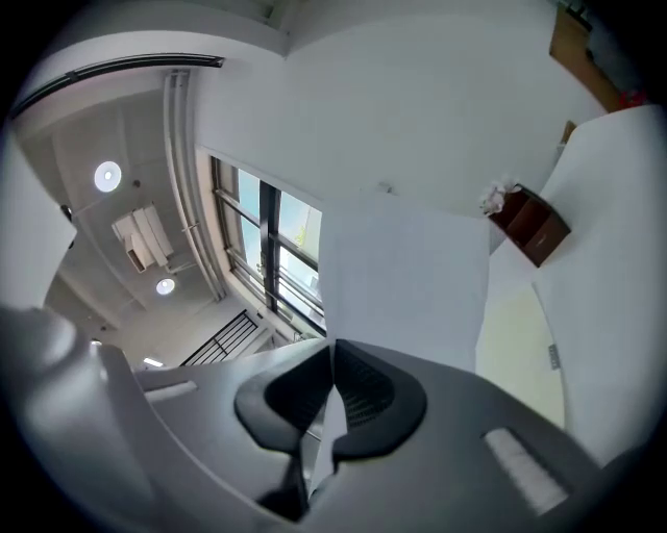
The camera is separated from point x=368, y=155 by eight hundred fifty-seven millimetres.
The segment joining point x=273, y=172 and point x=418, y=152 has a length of one thousand two hundred twenty-one millimetres.
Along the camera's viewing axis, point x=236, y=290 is four thousand three hundred one millimetres out.
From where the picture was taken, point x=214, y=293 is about four thousand four hundred ninety-six millimetres away.
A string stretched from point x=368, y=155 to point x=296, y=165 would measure six hundred eleven millimetres.
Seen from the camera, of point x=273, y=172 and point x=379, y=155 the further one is point x=273, y=172.
